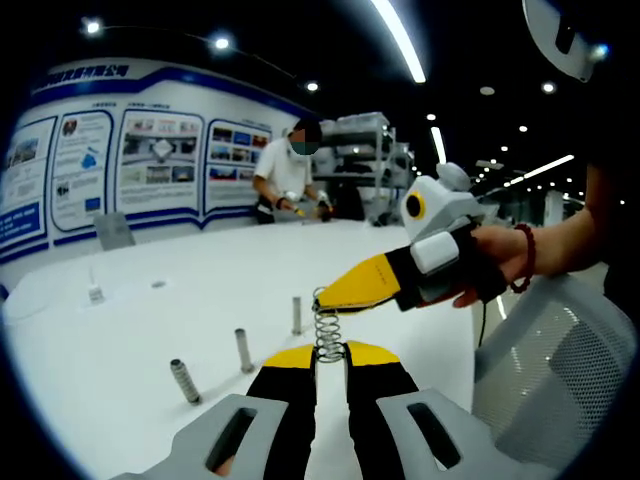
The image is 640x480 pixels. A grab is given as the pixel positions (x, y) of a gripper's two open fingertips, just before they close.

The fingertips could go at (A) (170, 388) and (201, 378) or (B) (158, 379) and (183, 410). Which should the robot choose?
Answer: A

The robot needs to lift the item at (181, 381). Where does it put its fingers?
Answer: [[171, 396], [201, 372]]

